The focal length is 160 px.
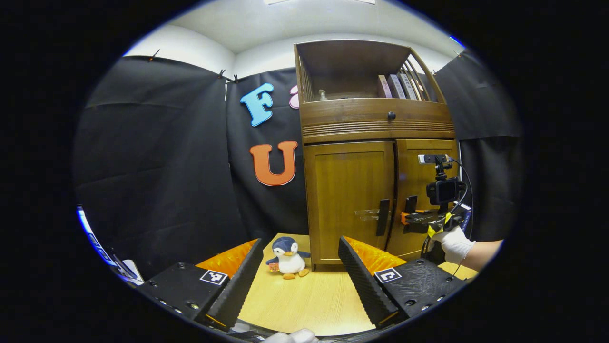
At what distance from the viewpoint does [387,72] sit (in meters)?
0.58

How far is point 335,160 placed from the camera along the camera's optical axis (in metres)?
0.43

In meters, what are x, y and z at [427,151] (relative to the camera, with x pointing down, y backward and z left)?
(-0.080, -0.363, -0.404)

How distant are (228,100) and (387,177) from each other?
1139 millimetres

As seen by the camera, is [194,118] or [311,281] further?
[194,118]

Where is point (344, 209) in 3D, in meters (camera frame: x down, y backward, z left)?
(0.127, -0.453, -0.131)

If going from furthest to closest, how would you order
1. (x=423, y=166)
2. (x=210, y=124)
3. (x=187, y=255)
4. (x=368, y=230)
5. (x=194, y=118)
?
(x=210, y=124) → (x=194, y=118) → (x=187, y=255) → (x=368, y=230) → (x=423, y=166)

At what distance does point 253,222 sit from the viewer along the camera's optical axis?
39.64 inches

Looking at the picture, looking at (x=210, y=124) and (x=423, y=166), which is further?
(x=210, y=124)

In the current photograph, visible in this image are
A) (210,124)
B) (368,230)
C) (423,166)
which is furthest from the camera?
(210,124)

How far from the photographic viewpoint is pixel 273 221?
97.7 cm

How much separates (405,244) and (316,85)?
985mm

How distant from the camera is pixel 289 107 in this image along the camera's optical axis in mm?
891

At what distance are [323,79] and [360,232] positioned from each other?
0.90 m

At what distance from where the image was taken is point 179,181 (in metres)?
0.59

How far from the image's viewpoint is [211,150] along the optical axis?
0.79m

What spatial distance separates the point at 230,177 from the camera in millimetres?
922

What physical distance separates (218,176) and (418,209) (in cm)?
101.7

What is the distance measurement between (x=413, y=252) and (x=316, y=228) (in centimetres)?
43.4

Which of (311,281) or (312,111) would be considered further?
(311,281)

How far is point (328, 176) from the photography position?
44.6cm

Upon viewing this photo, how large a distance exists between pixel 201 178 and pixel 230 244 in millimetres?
517

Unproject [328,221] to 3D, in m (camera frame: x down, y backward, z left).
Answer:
(0.177, -0.471, -0.085)
